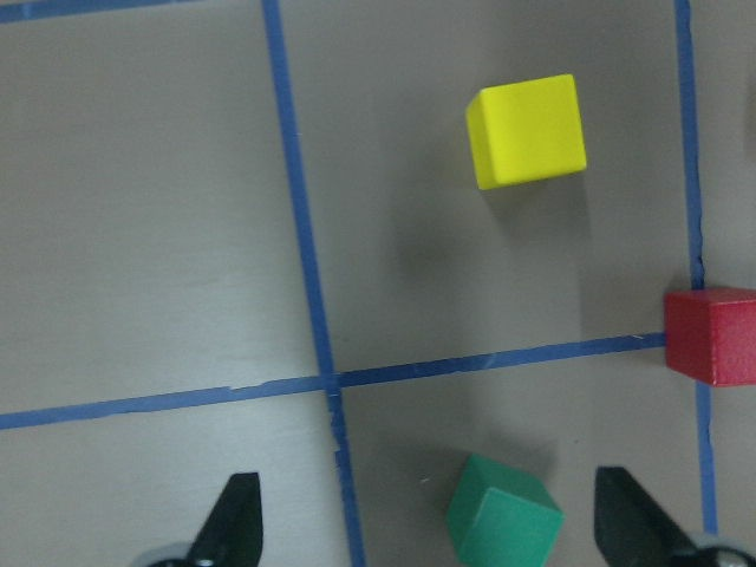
Question: How far do the fingertips need to slide left or right to match up with the red block at (710,324)?
a) 21 centimeters to the right
b) 21 centimeters to the left
Answer: a

Question: How far back from the lens is the red block at (710,324)?
a) 61 centimeters
b) 23 centimeters
c) 37 centimeters
d) 101 centimeters
Answer: c

